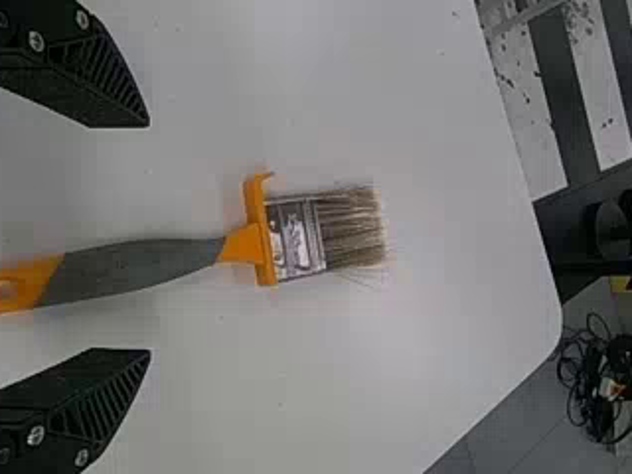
(1) The spot @ x=291, y=239 is how far from the camera? Measure in cm. Reply in plain English.
Solution: I'd estimate 25.0 cm.
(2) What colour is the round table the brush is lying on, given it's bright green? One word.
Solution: White
(3) Of the two, point x=174, y=295 and point x=579, y=208, which is closest to the camera? Reply in plain English.
Solution: I'd say point x=174, y=295.
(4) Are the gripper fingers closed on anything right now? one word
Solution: No
(5) Estimate the camera's range to point x=392, y=271. Measure in cm. Reply in plain English.
Solution: Point x=392, y=271 sits about 31.5 cm away.
(6) depth check: point x=621, y=162 beyond point x=149, y=269?
Solution: yes
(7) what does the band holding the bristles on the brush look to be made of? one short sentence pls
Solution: It looks like shiny metal.
